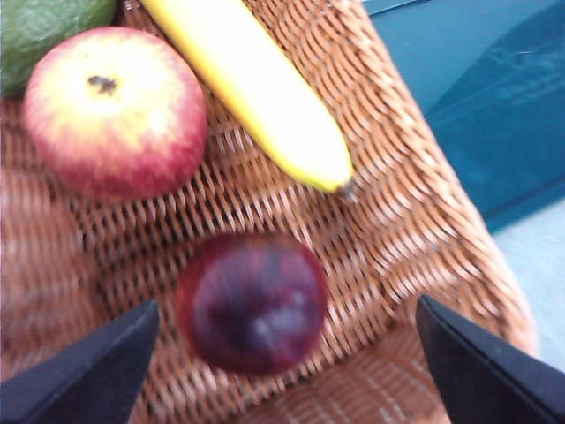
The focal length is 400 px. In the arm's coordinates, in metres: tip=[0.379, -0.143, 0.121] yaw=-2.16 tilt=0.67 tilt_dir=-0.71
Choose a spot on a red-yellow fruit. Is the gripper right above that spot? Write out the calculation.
Red-yellow fruit: at (116, 109)
Going straight down, the gripper lands at: (286, 313)
Offset right in the picture ~ -0.063 m
Offset up in the picture ~ 0.072 m
Picture right, in the arm's axes = (cos(yaw), sin(yaw)) = (cos(-2.16), sin(-2.16)) = (-0.556, -0.831)
Picture up, in the arm's axes = (-sin(yaw), cos(yaw)) = (0.831, -0.556)
Move = offset right * picture right + offset up * picture up = -0.063 * (-0.556, -0.831) + 0.072 * (0.831, -0.556) = (0.095, 0.012) m
New position = tip + move = (0.379, -0.143) + (0.095, 0.012) = (0.474, -0.131) m
Distance to move = sqrt(0.095**2 + 0.012**2) = 0.096 m
Lined up (within 0.02 m)? 0.096 >= 0.02, so no
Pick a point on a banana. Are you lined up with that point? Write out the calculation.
Banana: at (257, 88)
Going straight down, the gripper lands at: (286, 313)
Offset right in the picture ~ -0.011 m
Offset up in the picture ~ 0.102 m
Picture right, in the arm's axes = (cos(yaw), sin(yaw)) = (cos(-2.16), sin(-2.16)) = (-0.556, -0.831)
Picture up, in the arm's axes = (-sin(yaw), cos(yaw)) = (0.831, -0.556)
Move = offset right * picture right + offset up * picture up = -0.011 * (-0.556, -0.831) + 0.102 * (0.831, -0.556) = (0.091, -0.048) m
New position = tip + move = (0.379, -0.143) + (0.091, -0.048) = (0.470, -0.191) m
Distance to move = sqrt(0.091**2 + (-0.048)**2) = 0.103 m
Lined up (within 0.02 m)? 0.103 >= 0.02, so no
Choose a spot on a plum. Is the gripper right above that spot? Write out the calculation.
Plum: at (252, 301)
Going straight down, the gripper lands at: (286, 313)
Offset right in the picture ~ -0.012 m
Offset up in the picture ~ 0.004 m
Picture right, in the arm's axes = (cos(yaw), sin(yaw)) = (cos(-2.16), sin(-2.16)) = (-0.556, -0.831)
Picture up, in the arm's axes = (-sin(yaw), cos(yaw)) = (0.831, -0.556)
Move = offset right * picture right + offset up * picture up = -0.012 * (-0.556, -0.831) + 0.004 * (0.831, -0.556) = (0.010, 0.008) m
New position = tip + move = (0.379, -0.143) + (0.010, 0.008) = (0.389, -0.135) m
Distance to move = sqrt(0.010**2 + 0.008**2) = 0.013 m
Lined up (within 0.02 m)? 0.013 < 0.02, so yes
